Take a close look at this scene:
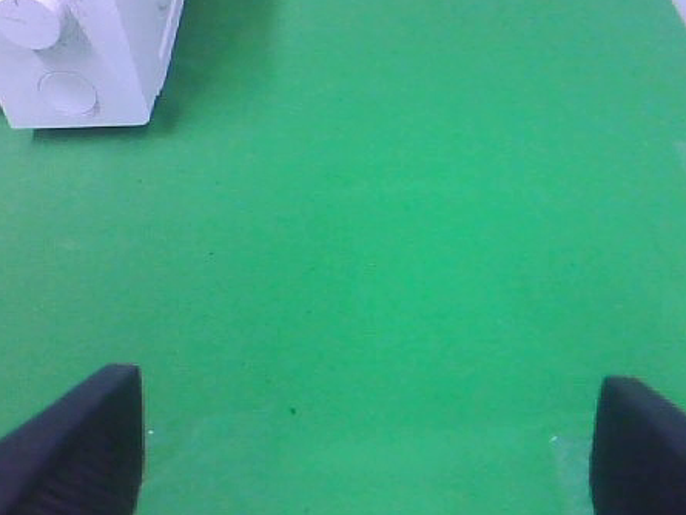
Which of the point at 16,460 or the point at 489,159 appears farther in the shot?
the point at 489,159

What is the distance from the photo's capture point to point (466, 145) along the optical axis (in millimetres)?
507

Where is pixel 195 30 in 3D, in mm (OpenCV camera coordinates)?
(-115, -178, 602)

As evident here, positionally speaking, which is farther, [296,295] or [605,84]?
[605,84]

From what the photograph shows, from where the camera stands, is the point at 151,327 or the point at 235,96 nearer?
the point at 151,327

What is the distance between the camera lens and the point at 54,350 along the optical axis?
0.419 metres

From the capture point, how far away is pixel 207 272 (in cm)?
44.8

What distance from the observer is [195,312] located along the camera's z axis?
43.0 cm

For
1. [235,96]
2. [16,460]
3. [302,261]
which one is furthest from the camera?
[235,96]

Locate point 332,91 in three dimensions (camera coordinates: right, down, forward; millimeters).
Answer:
(-8, -119, 547)

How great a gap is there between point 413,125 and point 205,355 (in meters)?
0.216

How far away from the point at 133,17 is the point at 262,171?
12.2 centimetres

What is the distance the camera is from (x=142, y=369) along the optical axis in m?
0.409

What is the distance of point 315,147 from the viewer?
0.512m

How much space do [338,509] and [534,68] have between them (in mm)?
351

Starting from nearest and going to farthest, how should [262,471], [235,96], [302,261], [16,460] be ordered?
[16,460] < [262,471] < [302,261] < [235,96]

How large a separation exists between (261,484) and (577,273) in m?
0.208

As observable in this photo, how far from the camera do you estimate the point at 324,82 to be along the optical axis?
555mm

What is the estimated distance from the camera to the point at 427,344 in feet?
1.344

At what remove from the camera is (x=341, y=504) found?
357 mm

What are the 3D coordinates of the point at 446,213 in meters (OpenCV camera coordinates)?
(0.063, -0.027, 0.469)

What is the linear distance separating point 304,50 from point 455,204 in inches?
7.52

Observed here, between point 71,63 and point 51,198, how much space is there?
84mm
